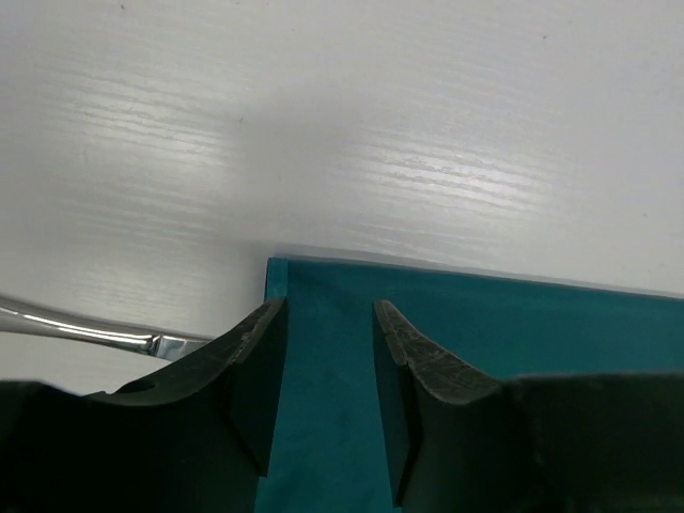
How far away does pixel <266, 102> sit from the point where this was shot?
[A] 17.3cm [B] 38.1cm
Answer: A
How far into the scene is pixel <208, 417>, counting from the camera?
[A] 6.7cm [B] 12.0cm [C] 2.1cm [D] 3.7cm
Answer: A
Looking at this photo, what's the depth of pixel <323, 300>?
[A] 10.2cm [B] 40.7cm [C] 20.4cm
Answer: C
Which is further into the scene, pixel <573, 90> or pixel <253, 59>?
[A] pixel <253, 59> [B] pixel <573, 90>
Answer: B
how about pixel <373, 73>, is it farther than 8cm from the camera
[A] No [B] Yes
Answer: B
